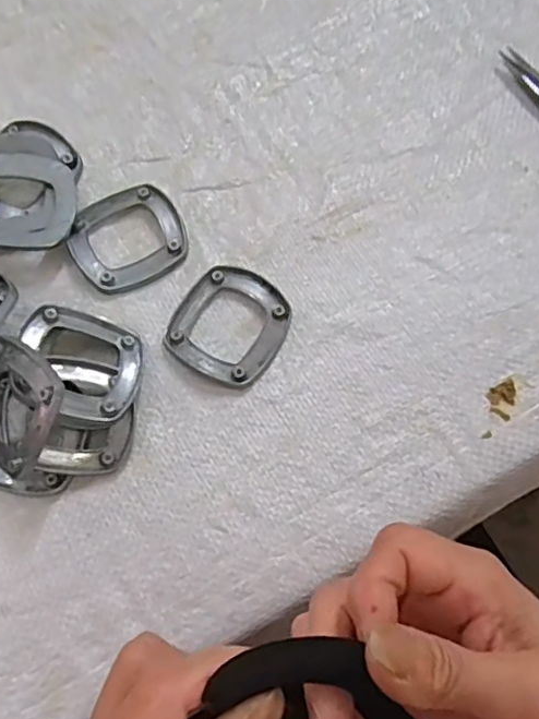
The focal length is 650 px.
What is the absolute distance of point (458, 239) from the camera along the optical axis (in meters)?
0.37

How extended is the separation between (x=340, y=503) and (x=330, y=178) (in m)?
0.18

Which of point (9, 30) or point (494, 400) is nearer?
point (494, 400)

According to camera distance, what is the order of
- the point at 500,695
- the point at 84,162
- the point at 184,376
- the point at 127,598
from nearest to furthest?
the point at 500,695 < the point at 127,598 < the point at 184,376 < the point at 84,162

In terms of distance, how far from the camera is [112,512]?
1.012 ft

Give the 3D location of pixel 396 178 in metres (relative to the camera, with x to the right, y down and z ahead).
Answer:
(0.071, -0.100, 0.385)

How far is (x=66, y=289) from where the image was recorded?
353 mm

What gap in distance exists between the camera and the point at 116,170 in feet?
1.25

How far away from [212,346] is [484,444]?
14.7cm

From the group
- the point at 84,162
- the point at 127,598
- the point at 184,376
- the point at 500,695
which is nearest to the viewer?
the point at 500,695

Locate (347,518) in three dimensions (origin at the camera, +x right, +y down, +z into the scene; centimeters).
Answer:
(3.8, 7.8, 31.3)

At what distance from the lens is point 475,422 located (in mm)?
335

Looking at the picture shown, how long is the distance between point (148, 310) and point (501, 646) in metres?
0.23

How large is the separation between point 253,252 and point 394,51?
0.16 meters

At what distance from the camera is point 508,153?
1.297 feet

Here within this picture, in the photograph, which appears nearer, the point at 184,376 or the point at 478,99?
the point at 184,376

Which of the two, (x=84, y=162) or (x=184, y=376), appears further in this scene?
(x=84, y=162)

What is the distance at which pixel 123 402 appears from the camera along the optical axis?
31.4cm

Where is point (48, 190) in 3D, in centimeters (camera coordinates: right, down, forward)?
(-12.2, -9.3, 36.5)

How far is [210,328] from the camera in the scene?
1.138ft

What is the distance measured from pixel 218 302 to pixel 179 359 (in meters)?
0.04

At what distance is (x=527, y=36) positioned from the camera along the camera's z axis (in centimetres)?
42.9

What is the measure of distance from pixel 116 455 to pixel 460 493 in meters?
0.17
